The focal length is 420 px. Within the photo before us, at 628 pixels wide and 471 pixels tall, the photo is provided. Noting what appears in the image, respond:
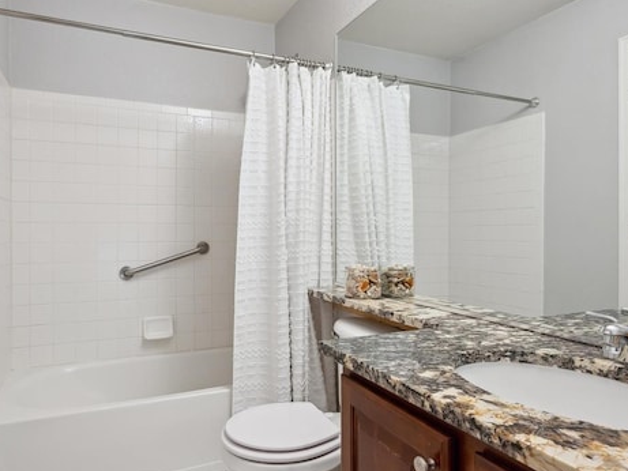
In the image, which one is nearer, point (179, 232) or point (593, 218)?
point (593, 218)

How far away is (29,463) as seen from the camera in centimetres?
158

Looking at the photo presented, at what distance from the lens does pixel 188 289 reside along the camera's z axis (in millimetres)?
2520

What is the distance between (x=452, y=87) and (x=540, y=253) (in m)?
0.59

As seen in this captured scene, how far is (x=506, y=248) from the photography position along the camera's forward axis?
4.01 ft

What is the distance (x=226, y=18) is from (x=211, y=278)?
166 centimetres

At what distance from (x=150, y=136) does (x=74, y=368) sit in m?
1.36

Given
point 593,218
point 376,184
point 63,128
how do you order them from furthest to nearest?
point 63,128 > point 376,184 > point 593,218

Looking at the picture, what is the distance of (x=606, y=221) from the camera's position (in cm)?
98

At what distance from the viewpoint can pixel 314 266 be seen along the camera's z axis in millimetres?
1949

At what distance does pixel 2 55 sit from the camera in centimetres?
189

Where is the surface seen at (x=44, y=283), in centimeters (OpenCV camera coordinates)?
(-147, 26, 215)

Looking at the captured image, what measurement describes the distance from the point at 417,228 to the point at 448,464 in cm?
99

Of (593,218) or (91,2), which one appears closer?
(593,218)

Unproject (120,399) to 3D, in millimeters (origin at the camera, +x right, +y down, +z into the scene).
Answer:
(-1082, 912, 2261)

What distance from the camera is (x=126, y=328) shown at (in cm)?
235

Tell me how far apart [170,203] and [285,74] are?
3.54ft

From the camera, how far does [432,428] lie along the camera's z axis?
718 millimetres

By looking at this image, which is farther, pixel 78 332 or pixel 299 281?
pixel 78 332

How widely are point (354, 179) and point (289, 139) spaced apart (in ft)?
1.14

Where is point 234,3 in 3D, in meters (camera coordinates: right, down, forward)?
(-0.48, -1.39, 2.42)

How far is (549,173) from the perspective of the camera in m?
1.10

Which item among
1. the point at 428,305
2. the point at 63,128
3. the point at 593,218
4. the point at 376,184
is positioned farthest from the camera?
the point at 63,128
